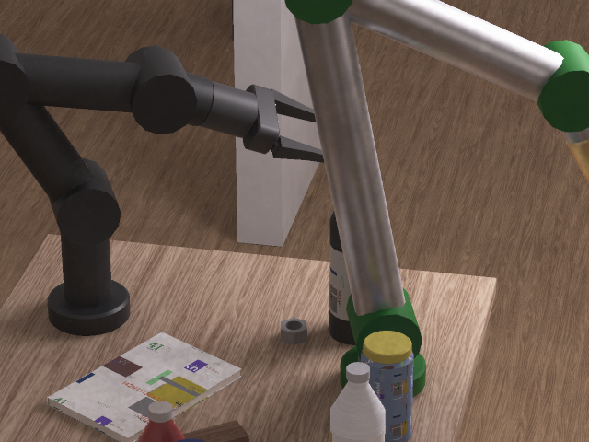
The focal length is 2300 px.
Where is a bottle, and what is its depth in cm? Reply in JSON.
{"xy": [357, 409], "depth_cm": 288.8}
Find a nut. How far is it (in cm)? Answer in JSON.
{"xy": [294, 331], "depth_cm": 333.6}
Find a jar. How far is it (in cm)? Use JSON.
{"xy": [392, 380], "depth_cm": 304.7}
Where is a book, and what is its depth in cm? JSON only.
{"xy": [143, 383], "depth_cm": 322.8}
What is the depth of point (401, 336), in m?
3.072
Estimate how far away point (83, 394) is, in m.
3.203
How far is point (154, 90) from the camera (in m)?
3.194
